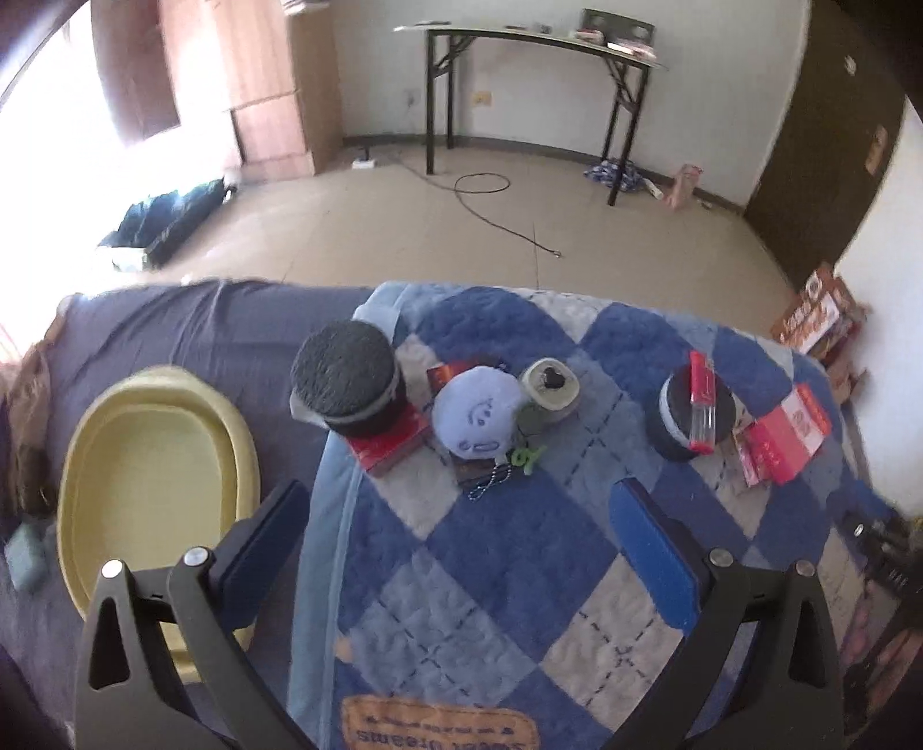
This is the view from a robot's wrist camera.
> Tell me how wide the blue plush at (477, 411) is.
Roughly 5.4 cm.
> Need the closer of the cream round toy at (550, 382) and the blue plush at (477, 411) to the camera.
I'd say the blue plush.
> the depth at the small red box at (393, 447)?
Approximately 23.6 cm.
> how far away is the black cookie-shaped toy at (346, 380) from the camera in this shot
20.5 cm, roughly.
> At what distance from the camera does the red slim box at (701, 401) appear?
Roughly 21.3 cm from the viewpoint.
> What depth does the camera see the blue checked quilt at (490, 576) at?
21.2 cm from the camera.
